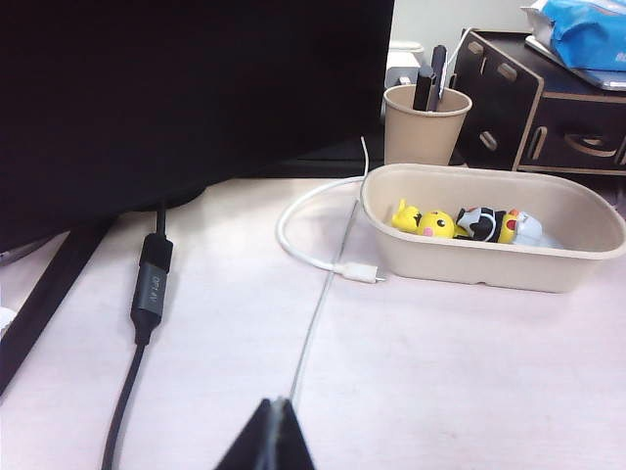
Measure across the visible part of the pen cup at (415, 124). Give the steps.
Actual size: about 6.3 cm
Edges: (386, 124), (461, 125)
Size in pixels = sqrt((461 - 386)^2 + (125 - 124)^2) = 75 px
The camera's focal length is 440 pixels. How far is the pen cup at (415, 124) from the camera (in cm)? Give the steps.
Depth = focal length * actual size / size in pixels = 440 * 6.3 / 75 = 37.0 cm
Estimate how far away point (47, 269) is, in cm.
31.1
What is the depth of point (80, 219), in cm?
29.6
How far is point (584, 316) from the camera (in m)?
0.306
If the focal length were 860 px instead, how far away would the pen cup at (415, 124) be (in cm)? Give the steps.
Depth = focal length * actual size / size in pixels = 860 * 6.3 / 75 = 72.2 cm
